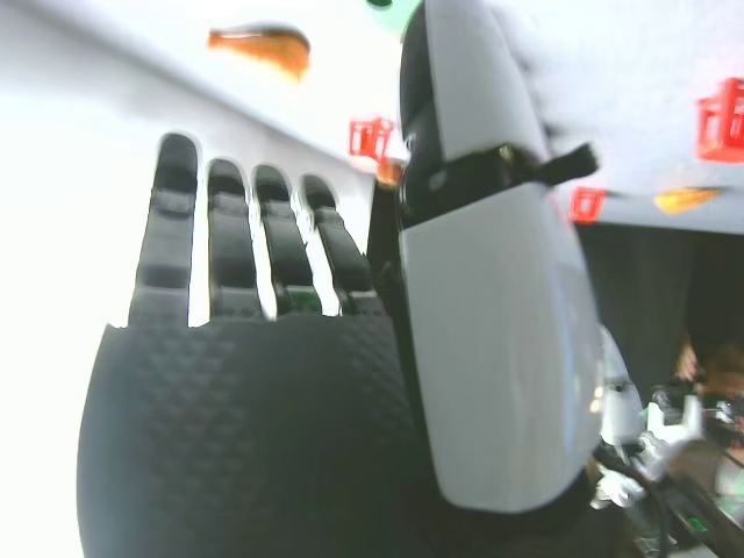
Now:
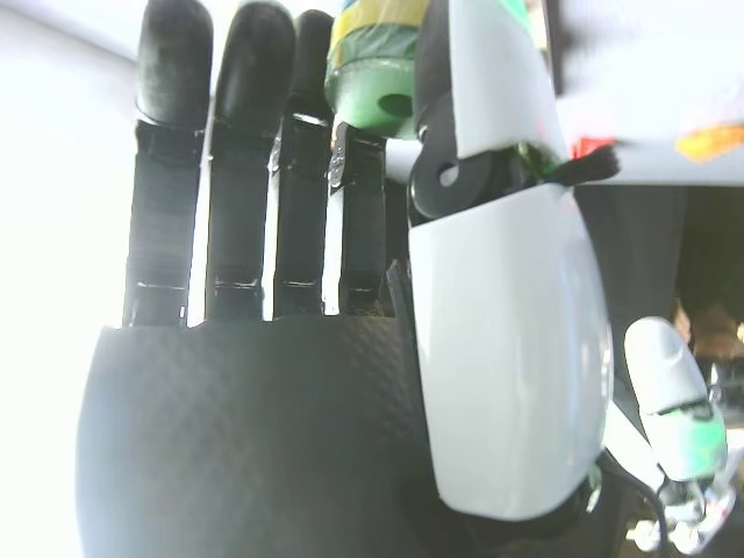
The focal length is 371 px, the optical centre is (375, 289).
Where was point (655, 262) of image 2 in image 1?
[664, 300]
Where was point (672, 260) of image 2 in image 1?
[681, 300]
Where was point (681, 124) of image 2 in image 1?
[656, 185]
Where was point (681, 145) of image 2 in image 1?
[659, 201]
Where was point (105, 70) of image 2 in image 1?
[231, 119]
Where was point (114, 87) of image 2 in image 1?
[235, 130]
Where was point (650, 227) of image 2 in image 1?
[661, 268]
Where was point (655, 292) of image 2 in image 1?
[663, 328]
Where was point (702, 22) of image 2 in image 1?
[636, 128]
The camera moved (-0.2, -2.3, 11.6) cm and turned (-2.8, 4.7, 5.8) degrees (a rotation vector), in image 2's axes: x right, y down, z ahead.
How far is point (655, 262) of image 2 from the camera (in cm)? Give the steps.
Match in image 1: (664, 300)
Lens distortion: too large to triangulate
Estimated depth ≈ 79.7 cm
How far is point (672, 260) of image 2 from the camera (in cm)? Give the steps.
Match in image 1: (681, 300)
Lens distortion: too large to triangulate
Estimated depth ≈ 79.2 cm
